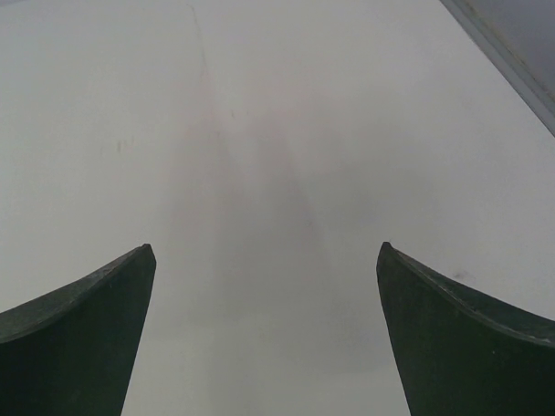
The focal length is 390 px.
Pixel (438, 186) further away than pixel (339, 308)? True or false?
True
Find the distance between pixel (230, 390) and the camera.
207 mm
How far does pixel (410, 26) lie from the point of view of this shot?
354 mm
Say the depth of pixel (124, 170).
293 mm
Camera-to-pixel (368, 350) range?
212 mm
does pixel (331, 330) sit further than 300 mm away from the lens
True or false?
False
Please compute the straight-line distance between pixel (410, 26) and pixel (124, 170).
276 mm
